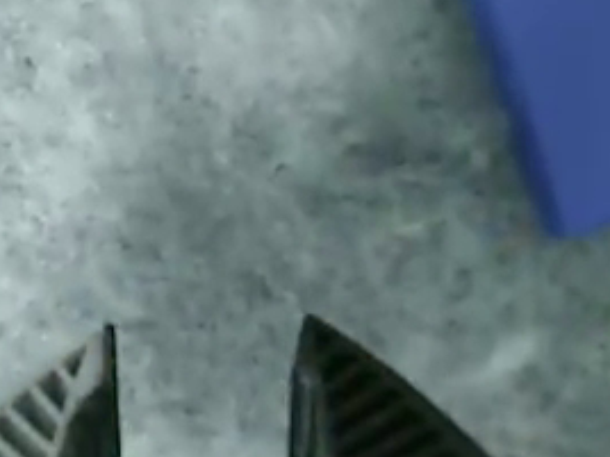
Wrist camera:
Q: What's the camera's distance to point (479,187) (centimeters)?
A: The camera is 12 cm from point (479,187).
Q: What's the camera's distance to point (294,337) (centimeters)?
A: The camera is 13 cm from point (294,337).
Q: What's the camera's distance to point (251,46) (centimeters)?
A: The camera is 12 cm from point (251,46).
